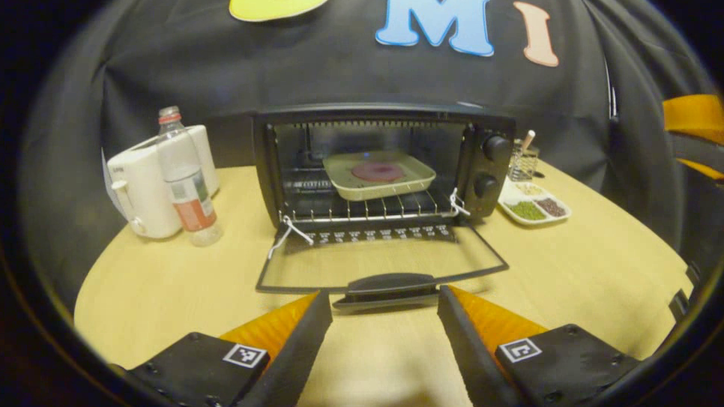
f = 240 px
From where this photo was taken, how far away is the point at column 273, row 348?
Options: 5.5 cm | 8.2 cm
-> 8.2 cm
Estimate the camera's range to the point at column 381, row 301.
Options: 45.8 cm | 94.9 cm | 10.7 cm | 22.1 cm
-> 22.1 cm
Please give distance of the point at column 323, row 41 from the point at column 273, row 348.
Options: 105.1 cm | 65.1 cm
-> 65.1 cm
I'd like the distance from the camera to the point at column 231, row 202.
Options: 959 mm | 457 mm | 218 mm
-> 457 mm
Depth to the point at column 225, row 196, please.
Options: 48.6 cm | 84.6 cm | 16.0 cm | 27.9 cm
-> 48.6 cm
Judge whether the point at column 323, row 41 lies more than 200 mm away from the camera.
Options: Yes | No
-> Yes
